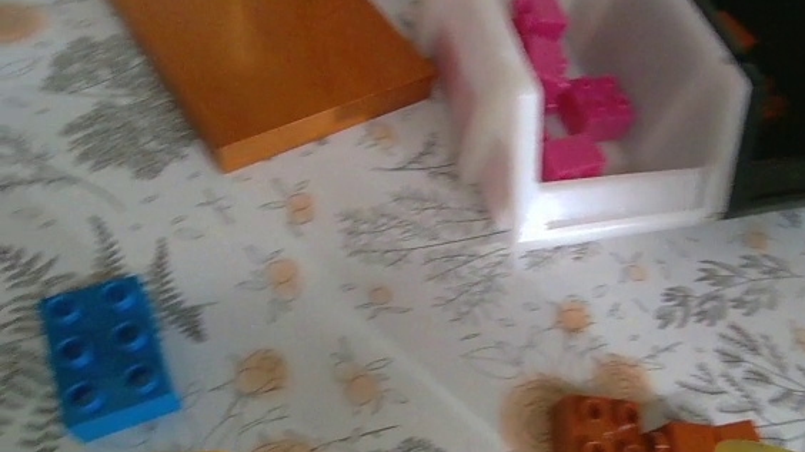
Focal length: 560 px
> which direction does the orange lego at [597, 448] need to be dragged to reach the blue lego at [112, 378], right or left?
Left
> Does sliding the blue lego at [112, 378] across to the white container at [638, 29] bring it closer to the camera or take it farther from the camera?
Farther
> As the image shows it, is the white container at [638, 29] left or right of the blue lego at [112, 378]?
Right
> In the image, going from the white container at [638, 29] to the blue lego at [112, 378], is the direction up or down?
Down
